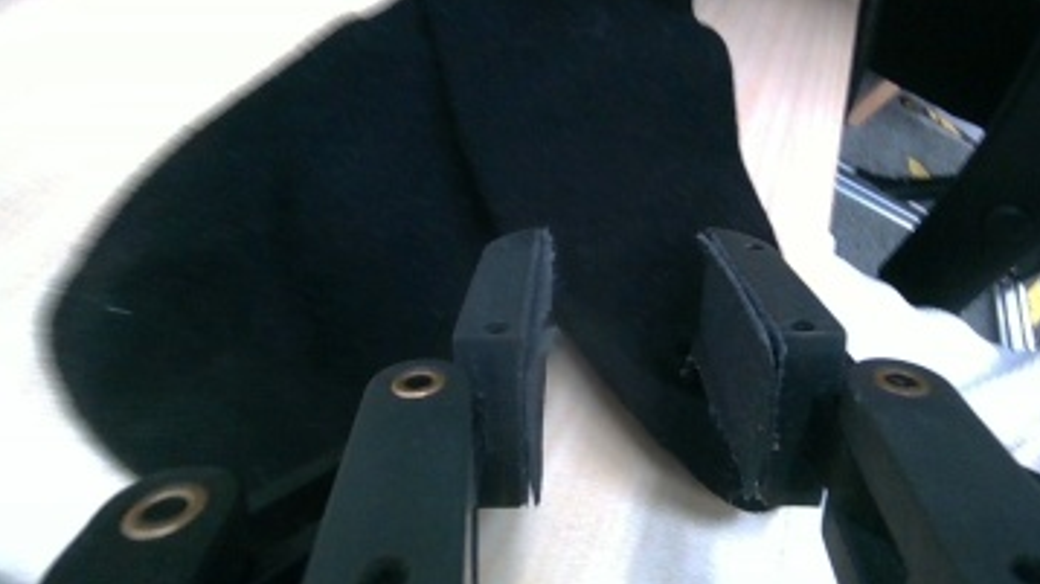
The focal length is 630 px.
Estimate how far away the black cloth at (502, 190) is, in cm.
14.7
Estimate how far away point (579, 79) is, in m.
0.18
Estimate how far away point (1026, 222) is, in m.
0.36
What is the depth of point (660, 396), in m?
0.12
